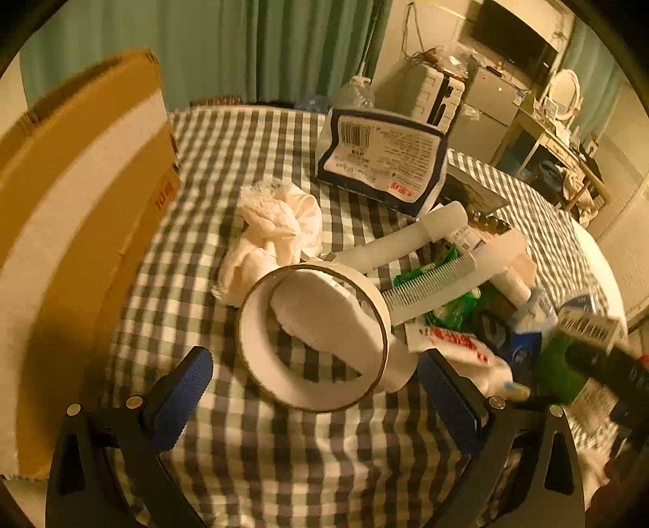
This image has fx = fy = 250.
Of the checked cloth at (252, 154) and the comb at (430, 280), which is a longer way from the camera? checked cloth
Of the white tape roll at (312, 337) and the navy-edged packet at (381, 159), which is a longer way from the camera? navy-edged packet
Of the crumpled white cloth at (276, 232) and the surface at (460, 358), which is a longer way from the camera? crumpled white cloth at (276, 232)
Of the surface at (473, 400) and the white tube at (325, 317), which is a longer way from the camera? white tube at (325, 317)
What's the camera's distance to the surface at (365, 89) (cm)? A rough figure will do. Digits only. 102
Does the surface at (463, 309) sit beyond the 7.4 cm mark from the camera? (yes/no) yes
